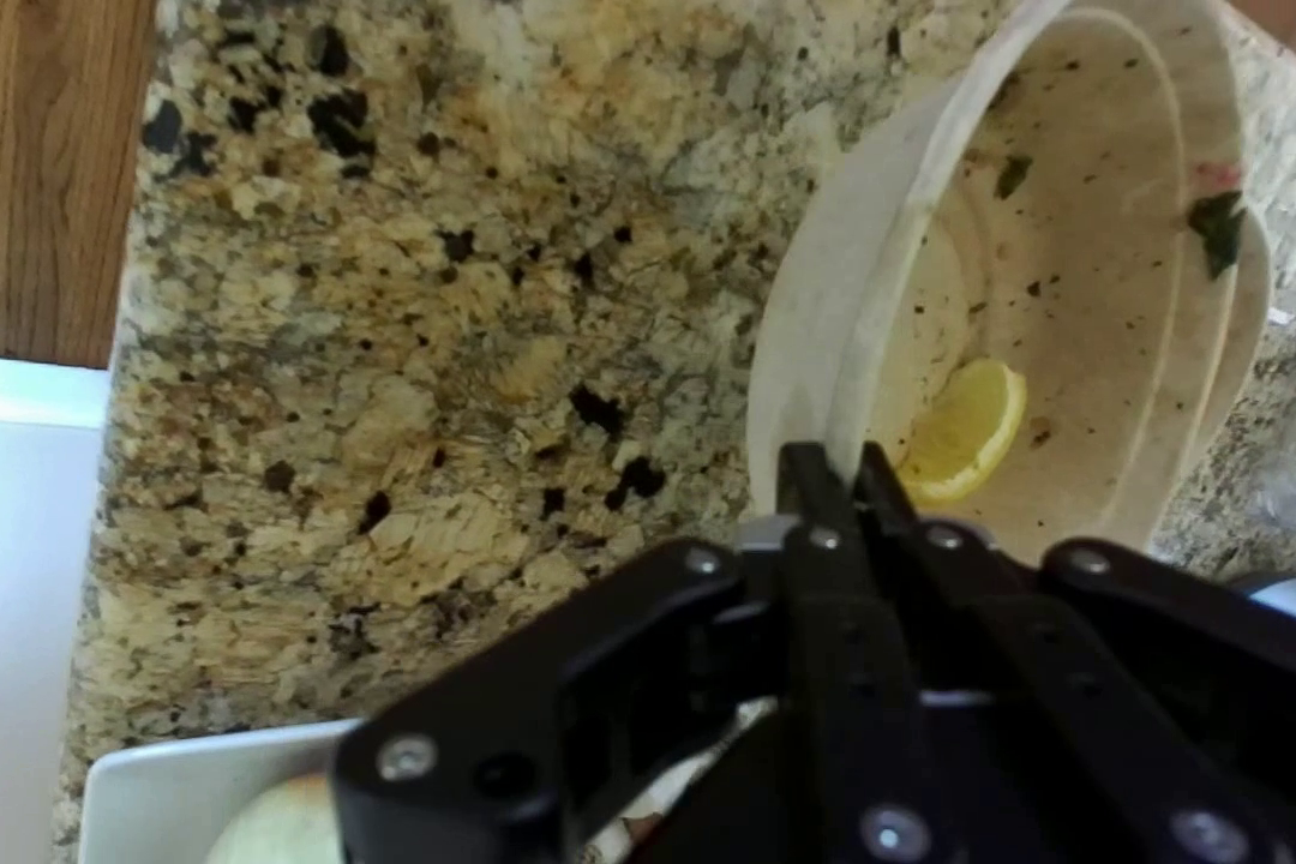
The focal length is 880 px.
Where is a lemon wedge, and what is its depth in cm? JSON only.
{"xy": [967, 427], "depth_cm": 28.1}
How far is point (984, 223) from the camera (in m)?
0.277
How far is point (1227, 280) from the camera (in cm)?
26.7
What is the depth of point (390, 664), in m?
0.349
